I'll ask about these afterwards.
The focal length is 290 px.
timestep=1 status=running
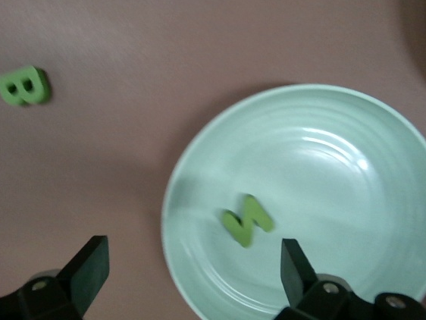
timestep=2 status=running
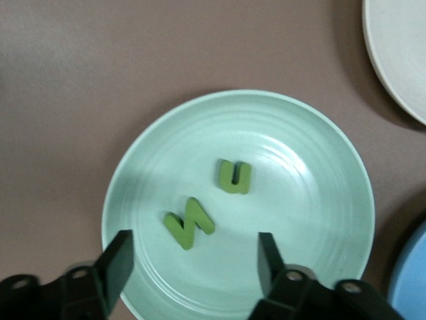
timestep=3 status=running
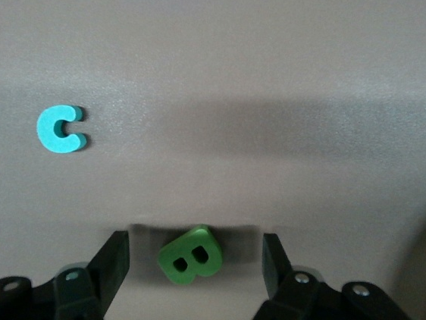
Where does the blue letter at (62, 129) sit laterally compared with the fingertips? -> For the blue letter at (62, 129): 7.0 centimetres to the left.
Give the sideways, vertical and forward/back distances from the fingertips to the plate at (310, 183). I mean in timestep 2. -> Shift 8.7 centimetres to the right, 2.3 centimetres up and 7.0 centimetres forward.
